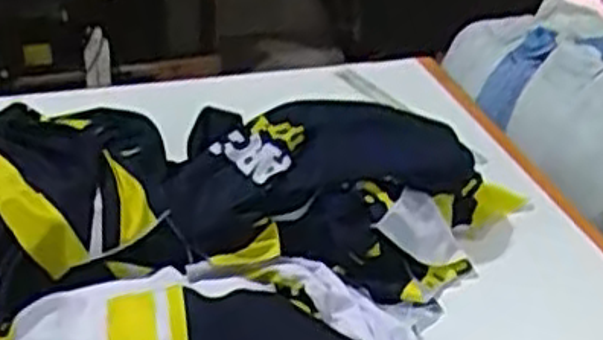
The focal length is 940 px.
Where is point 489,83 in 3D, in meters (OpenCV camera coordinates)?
(0.252, -0.116, 1.261)

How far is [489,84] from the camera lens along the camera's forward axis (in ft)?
4.14

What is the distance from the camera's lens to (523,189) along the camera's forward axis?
3.598ft

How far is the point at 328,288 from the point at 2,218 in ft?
1.07

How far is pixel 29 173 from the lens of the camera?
40.58 inches

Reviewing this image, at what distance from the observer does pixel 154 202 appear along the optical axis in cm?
95.7

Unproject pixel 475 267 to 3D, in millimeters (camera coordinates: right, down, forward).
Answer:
(182, 102, 978)

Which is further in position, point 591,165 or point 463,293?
point 591,165

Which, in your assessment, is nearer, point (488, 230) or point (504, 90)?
point (488, 230)

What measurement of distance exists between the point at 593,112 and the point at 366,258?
38.6cm

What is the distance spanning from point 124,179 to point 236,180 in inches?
4.62

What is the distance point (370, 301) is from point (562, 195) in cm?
32.3

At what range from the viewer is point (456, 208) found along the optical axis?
101.3cm

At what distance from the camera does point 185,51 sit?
2.39 metres

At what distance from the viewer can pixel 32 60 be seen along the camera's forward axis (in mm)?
2340

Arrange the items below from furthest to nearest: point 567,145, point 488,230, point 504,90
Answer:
point 504,90 > point 567,145 > point 488,230

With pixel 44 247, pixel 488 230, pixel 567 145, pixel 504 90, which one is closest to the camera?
pixel 44 247

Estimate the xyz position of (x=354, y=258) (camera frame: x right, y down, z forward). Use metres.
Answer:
(0.052, 0.087, 0.924)

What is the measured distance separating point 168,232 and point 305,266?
14.2 centimetres

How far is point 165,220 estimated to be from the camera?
94.4cm

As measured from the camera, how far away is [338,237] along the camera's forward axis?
920 millimetres

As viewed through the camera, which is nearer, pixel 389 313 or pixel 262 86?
pixel 389 313

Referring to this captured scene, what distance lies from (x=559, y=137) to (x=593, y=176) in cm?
6.4
